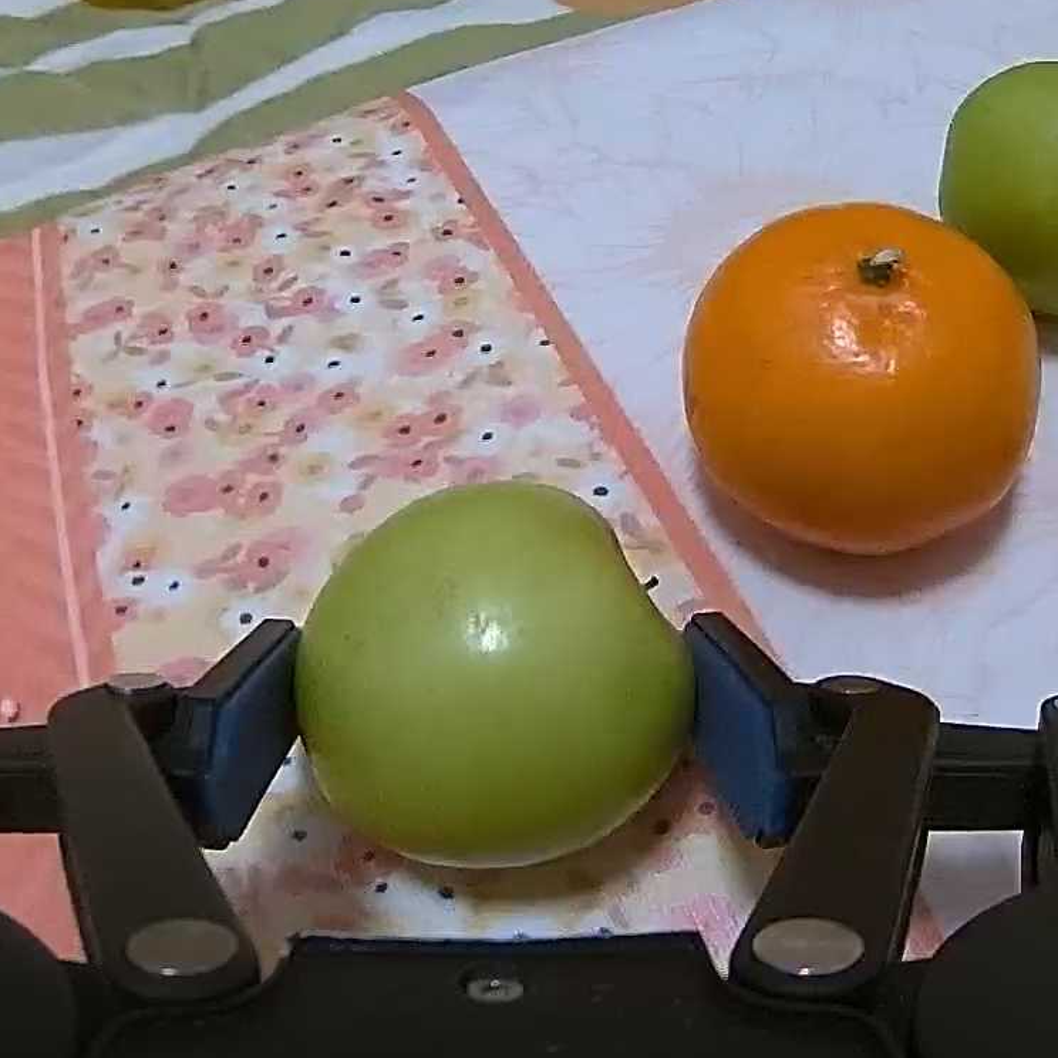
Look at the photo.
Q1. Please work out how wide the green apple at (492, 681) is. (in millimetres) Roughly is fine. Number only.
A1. 49

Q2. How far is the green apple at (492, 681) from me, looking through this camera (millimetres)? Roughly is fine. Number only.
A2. 121

